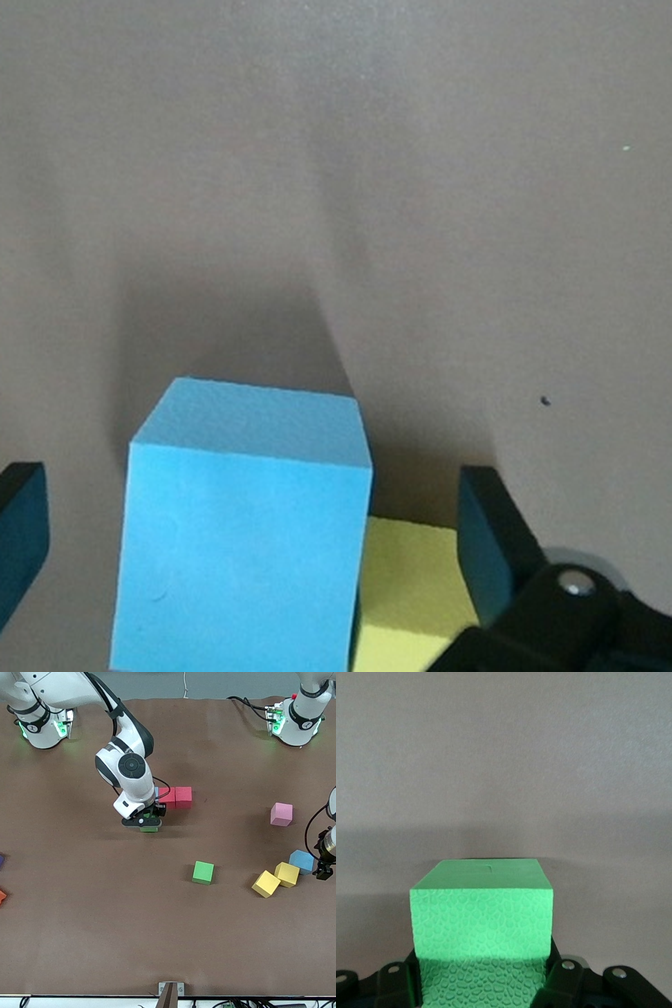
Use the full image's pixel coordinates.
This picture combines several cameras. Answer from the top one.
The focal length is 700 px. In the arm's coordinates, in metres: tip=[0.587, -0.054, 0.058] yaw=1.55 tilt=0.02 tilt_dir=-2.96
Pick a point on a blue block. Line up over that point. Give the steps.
Blue block: pixel (246, 528)
Going straight down, the gripper lands at: (253, 505)
Gap right in the picture ≈ -0.002 m
Gap up in the picture ≈ -0.006 m
Picture right, in the arm's axes = (cos(yaw), sin(yaw)) = (cos(1.55), sin(1.55)) = (0.021, 1.000)
Picture up, in the arm's axes = (-sin(yaw), cos(yaw)) = (-1.000, 0.021)
Move = gap right × picture right + gap up × picture up = -0.002 × (0.021, 1.000) + (-0.006) × (-1.000, 0.021) = (0.006, -0.002) m
Target = tip + move = (0.587, -0.054) + (0.006, -0.002) = (0.593, -0.056) m
Distance to move = √(0.006² + (-0.002)²) = 0.006 m
Lined up to begin with (within 0.02 m)? 0.006 < 0.02, so yes
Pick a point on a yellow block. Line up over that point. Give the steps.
Yellow block: pixel (410, 609)
Going straight down, the gripper lands at: (253, 505)
Gap right in the picture ≈ 0.040 m
Gap up in the picture ≈ -0.037 m
Picture right, in the arm's axes = (cos(yaw), sin(yaw)) = (cos(1.55), sin(1.55)) = (0.021, 1.000)
Picture up, in the arm's axes = (-sin(yaw), cos(yaw)) = (-1.000, 0.021)
Move = gap right × picture right + gap up × picture up = 0.040 × (0.021, 1.000) + (-0.037) × (-1.000, 0.021) = (0.038, 0.039) m
Target = tip + move = (0.587, -0.054) + (0.038, 0.039) = (0.625, -0.015) m
Distance to move = √(0.038² + 0.039²) = 0.054 m
Lined up to begin with (within 0.02 m)? 0.054 ≥ 0.02, so no
